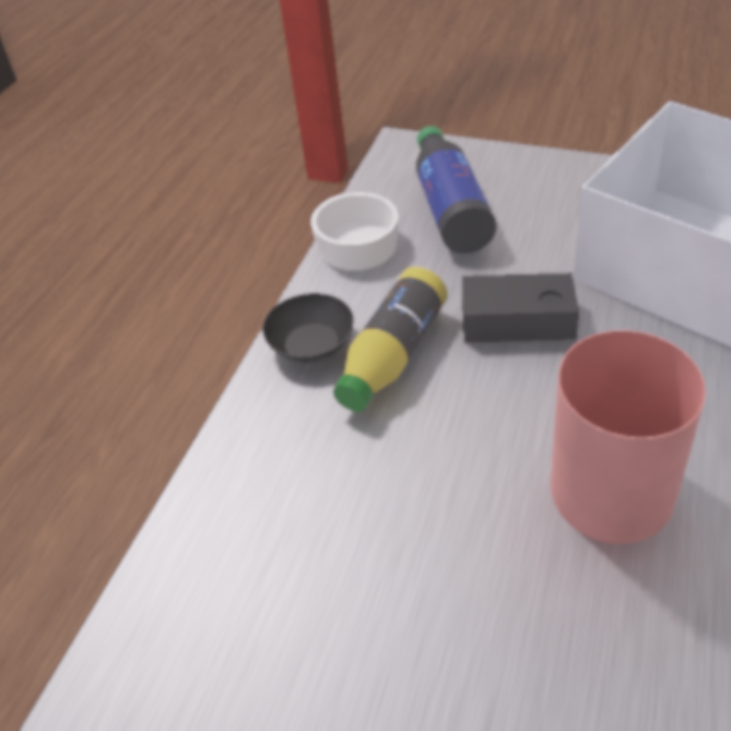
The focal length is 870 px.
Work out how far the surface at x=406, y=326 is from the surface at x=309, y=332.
10 centimetres.
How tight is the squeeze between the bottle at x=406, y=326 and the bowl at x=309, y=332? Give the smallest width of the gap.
1 centimetre.
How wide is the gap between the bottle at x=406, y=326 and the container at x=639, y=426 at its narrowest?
15 centimetres.
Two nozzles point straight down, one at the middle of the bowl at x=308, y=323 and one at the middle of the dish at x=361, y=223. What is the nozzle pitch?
14 centimetres.
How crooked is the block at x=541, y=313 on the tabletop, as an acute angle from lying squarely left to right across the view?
3 deg.
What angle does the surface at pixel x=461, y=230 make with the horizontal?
90 deg.
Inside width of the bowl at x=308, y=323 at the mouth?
8 centimetres.
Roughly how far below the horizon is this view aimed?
46 deg.
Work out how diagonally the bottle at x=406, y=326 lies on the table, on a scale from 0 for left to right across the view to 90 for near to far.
63 deg.
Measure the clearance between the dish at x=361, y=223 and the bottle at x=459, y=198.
4 centimetres.
